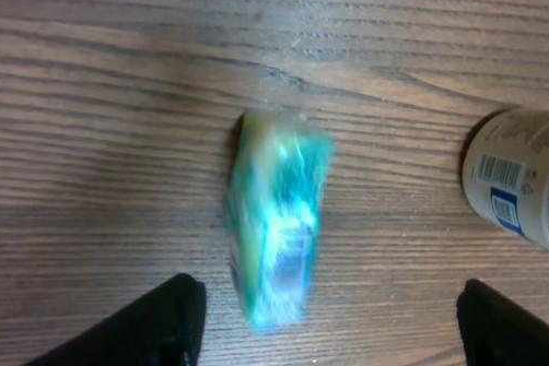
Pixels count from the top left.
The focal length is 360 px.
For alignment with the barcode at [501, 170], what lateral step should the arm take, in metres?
right: 0.08 m
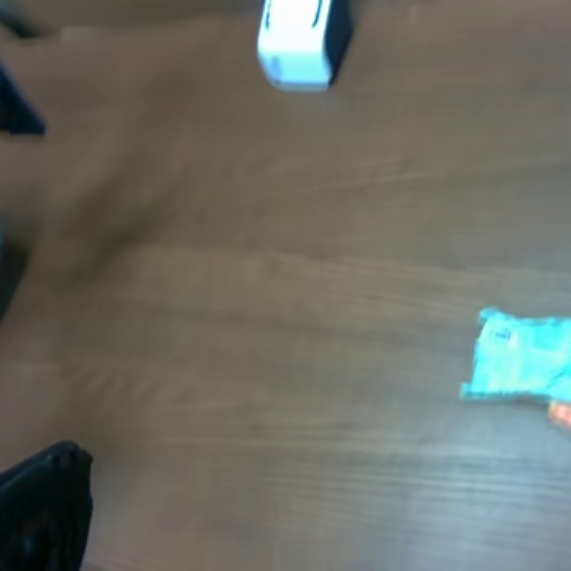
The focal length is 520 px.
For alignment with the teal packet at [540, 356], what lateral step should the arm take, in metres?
right: 0.14 m
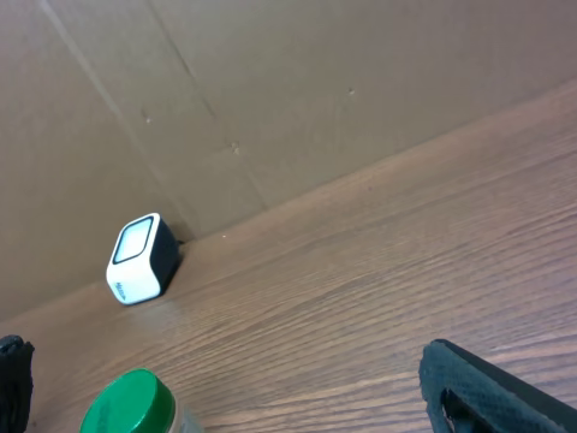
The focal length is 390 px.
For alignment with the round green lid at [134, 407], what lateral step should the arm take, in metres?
left: 0.07 m
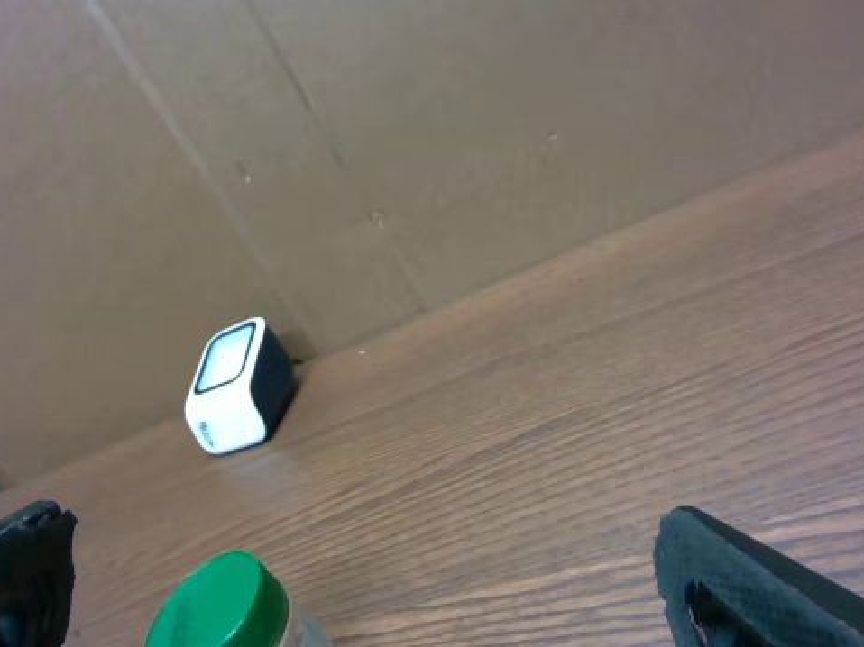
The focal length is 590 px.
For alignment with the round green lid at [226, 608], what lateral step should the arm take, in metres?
left: 0.07 m
